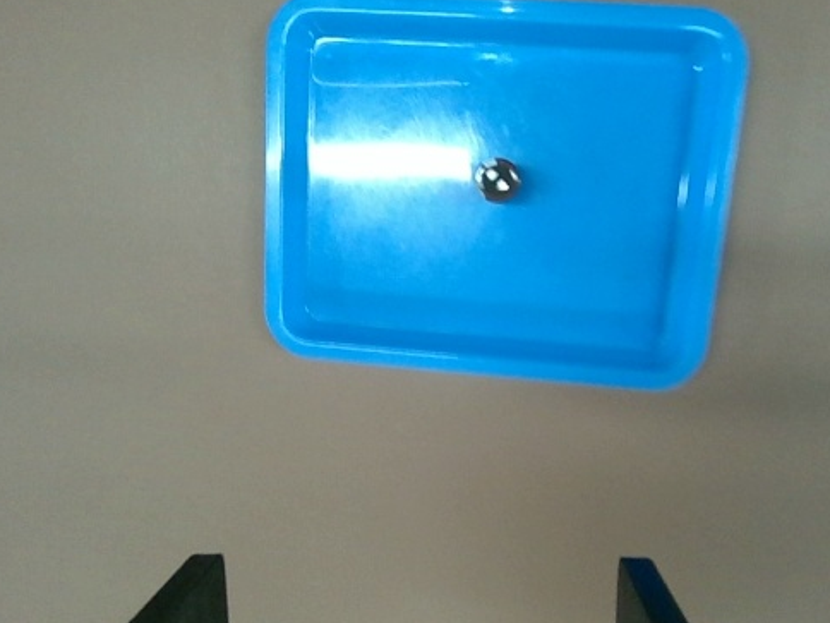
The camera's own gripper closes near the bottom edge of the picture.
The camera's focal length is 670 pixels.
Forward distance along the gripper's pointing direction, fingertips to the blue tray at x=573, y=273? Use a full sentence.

Along the gripper's pointing direction, the blue tray at x=573, y=273 lies ahead of the fingertips by 35.5 centimeters.

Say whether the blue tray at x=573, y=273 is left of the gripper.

no

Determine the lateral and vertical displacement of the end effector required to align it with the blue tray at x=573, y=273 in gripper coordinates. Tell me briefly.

Move 9.4 centimeters right and 8.4 centimeters up.

